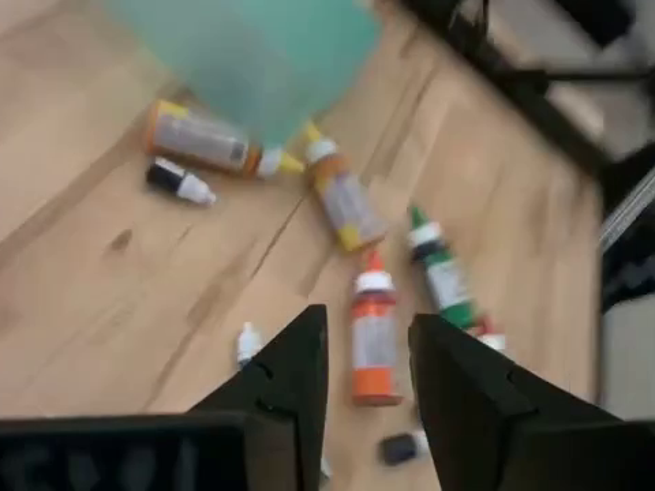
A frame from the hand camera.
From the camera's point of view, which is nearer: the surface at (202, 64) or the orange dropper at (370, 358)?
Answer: orange dropper at (370, 358)
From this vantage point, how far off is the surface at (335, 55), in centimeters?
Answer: 46.4
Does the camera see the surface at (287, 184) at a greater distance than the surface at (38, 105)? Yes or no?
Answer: Yes.
